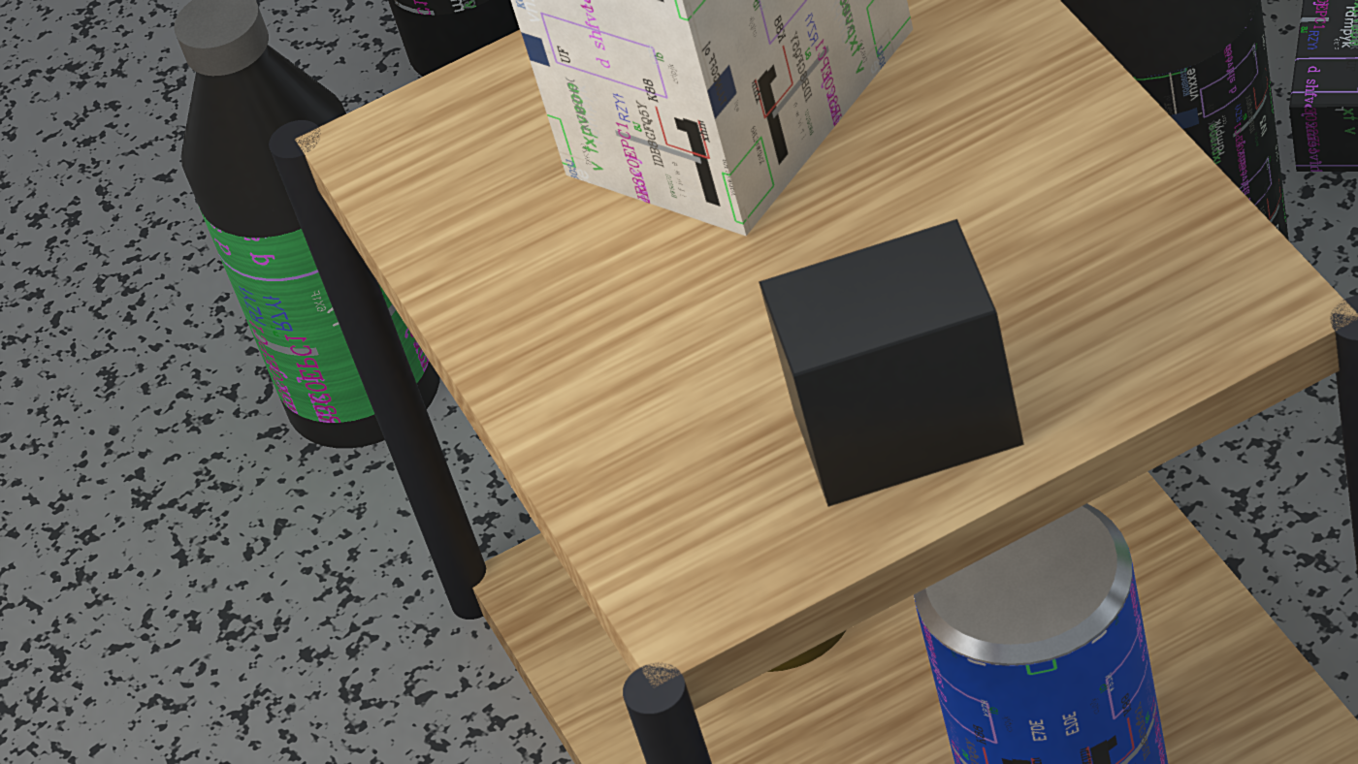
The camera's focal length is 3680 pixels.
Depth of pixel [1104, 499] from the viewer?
1.27 m
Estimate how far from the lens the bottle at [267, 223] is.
1.29 m
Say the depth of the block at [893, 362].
0.97 m
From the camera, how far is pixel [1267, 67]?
1.25 m
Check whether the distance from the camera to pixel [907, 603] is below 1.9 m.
yes
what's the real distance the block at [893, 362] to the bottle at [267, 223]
0.38 m
